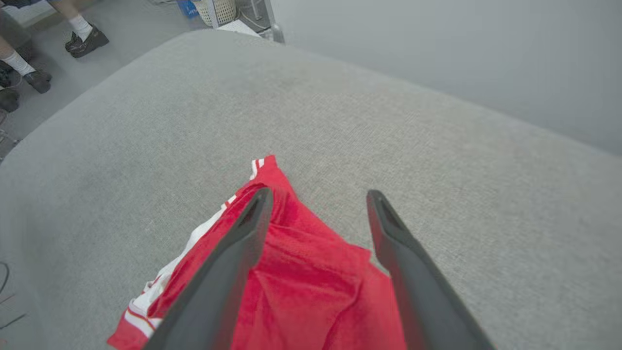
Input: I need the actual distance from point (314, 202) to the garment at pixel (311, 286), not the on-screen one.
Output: My estimate is 84 millimeters.
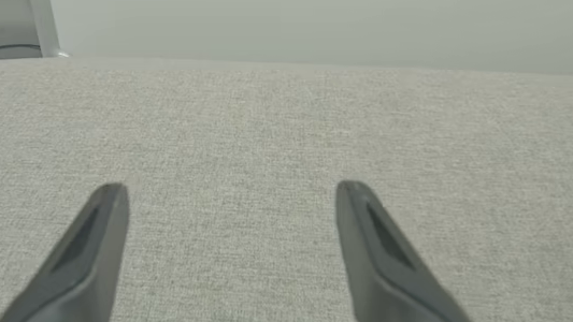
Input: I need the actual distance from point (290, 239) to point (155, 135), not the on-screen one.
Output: My estimate is 120 millimeters.
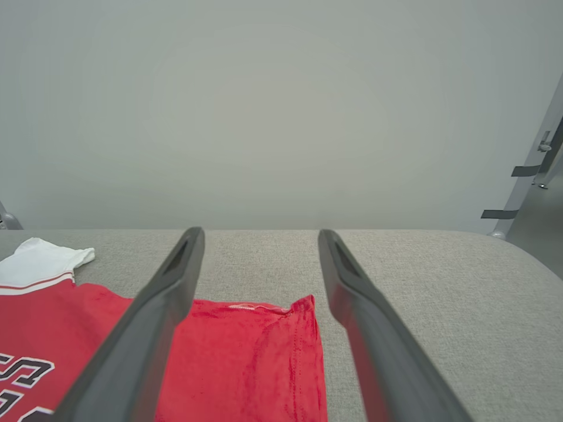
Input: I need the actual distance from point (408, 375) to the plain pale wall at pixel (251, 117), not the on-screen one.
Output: My estimate is 513 millimeters.
